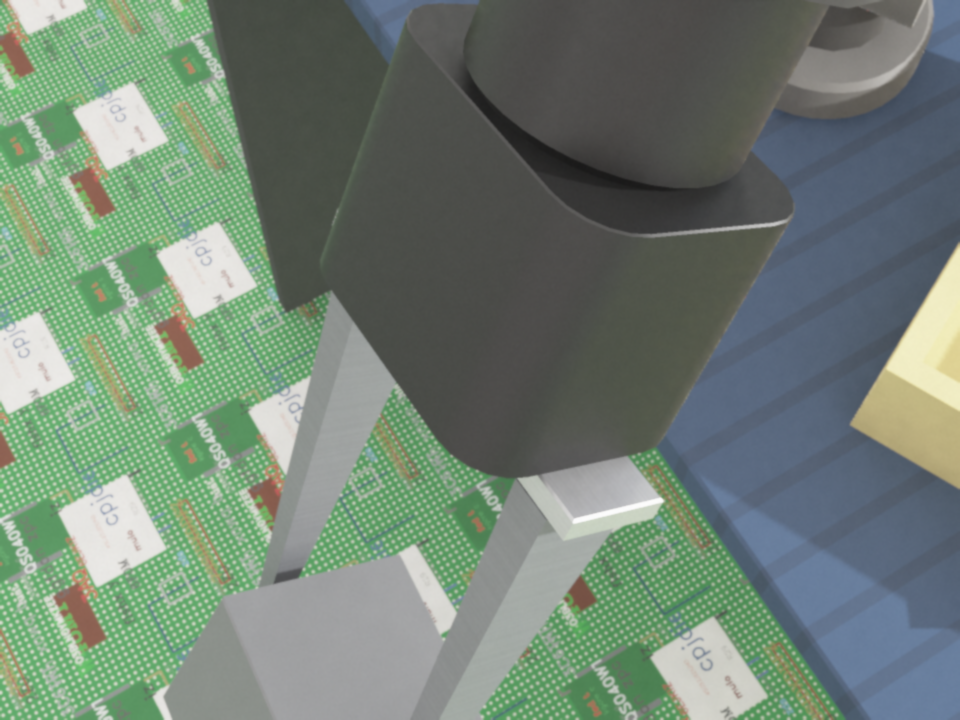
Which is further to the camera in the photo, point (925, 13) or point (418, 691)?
point (925, 13)

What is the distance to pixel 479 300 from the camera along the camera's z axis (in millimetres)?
268

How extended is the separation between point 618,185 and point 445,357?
0.155ft

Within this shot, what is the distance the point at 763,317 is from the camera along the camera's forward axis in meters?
0.836

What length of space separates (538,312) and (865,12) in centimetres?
64.5

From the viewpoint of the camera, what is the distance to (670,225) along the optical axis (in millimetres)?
254

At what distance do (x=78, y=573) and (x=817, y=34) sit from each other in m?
1.166

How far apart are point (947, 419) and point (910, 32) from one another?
0.259 meters

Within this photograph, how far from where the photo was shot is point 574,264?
0.252 m

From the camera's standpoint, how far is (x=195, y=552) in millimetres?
1729

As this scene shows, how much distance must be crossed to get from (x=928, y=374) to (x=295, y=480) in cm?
45.6

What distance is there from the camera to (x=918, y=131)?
0.889 metres

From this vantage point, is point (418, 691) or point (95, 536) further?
point (95, 536)

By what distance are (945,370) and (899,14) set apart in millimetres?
196

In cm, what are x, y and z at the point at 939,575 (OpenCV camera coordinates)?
(24.0, 11.3, 77.6)

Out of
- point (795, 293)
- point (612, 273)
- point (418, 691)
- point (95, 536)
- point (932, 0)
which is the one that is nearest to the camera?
point (612, 273)

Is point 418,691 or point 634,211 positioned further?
point 418,691

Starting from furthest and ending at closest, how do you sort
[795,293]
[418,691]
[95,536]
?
[95,536] > [795,293] > [418,691]

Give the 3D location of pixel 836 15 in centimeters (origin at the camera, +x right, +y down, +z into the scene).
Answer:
(20.2, -19.5, 84.0)

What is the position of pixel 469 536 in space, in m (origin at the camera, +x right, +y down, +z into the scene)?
(-0.012, 0.207, 1.742)

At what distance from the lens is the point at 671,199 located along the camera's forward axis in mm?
262

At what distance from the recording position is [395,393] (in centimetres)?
181.5

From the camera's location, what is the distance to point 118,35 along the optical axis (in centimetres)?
202.8
